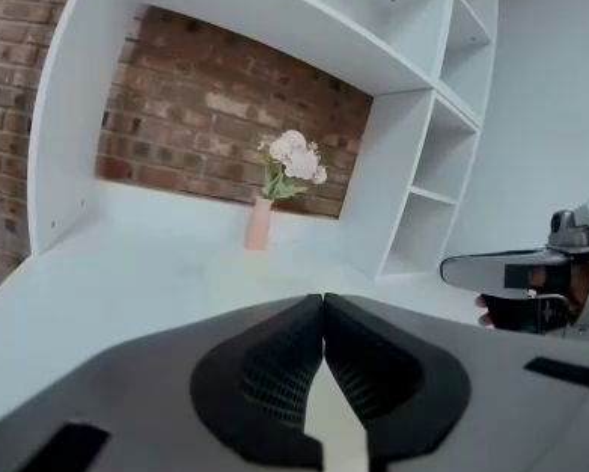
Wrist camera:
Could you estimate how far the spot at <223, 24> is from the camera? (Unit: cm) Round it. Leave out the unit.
37

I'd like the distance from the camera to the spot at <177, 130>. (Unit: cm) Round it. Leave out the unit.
52

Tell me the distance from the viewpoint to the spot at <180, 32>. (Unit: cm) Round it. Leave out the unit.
40

